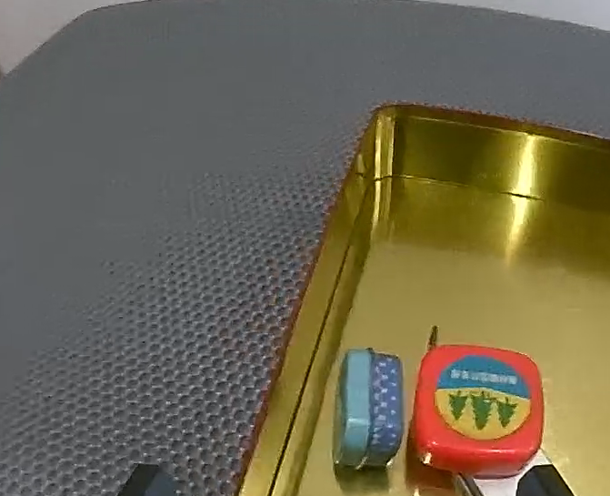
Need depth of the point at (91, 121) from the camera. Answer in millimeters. Depth: 374 millimeters.
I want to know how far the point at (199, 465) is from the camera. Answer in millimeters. About 195 millimeters.
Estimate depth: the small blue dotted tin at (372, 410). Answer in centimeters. Somewhere near 17.4 centimeters.
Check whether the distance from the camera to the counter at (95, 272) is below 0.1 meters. No
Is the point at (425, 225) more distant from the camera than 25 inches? No
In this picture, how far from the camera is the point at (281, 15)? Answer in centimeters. Looks like 46.7 centimeters.
